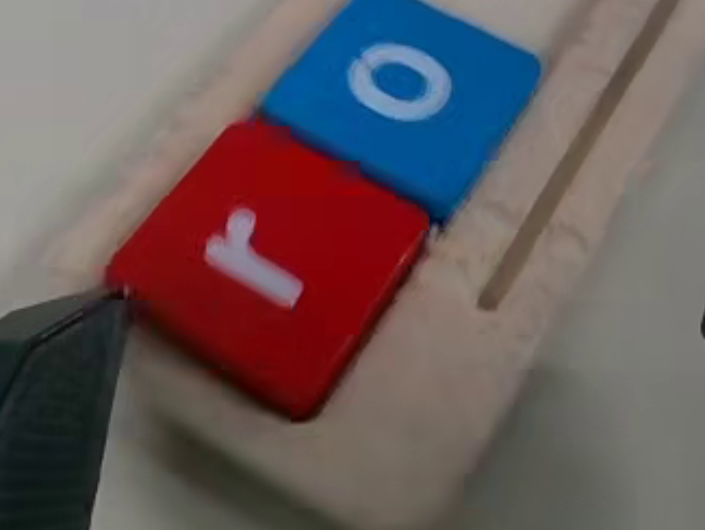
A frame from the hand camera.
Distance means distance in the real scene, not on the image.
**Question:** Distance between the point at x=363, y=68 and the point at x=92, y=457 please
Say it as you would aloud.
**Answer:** three inches

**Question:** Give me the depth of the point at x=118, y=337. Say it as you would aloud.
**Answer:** four inches

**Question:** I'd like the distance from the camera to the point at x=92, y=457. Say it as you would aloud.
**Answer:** three inches

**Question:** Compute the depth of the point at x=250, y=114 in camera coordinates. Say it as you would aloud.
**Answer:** five inches

